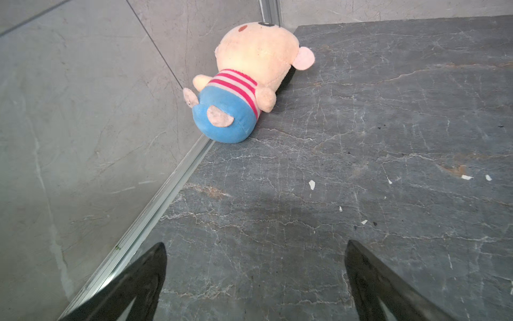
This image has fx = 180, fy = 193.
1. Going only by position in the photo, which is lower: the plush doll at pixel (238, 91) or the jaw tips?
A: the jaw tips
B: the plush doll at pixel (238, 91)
A: the jaw tips
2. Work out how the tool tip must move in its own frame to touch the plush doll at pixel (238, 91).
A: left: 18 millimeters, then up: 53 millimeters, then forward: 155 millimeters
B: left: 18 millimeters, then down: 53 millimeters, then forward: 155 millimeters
A: left: 18 millimeters, then up: 53 millimeters, then forward: 155 millimeters
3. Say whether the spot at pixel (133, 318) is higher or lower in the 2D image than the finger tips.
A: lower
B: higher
A: lower
